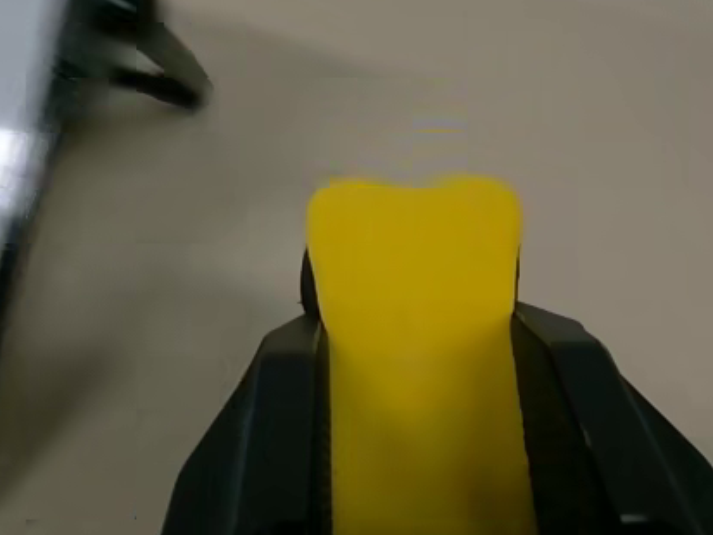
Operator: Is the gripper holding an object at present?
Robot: Yes, it is.
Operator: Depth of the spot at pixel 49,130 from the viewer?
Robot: The depth is 0.158 meters.
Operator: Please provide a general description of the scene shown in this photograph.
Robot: A pair of dark gripper fingers holds a bright yellow object with a slightly wavy end above a plain, beige-grey surface. A blurred dark object with a shiny, pale area is partly visible at the upper left, and soft shadows fall across the surface.
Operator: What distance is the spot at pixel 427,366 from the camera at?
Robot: Close to 0.088 meters.
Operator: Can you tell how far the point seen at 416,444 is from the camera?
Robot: Its depth is about 0.083 meters.
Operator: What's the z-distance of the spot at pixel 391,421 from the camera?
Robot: Close to 0.084 meters.
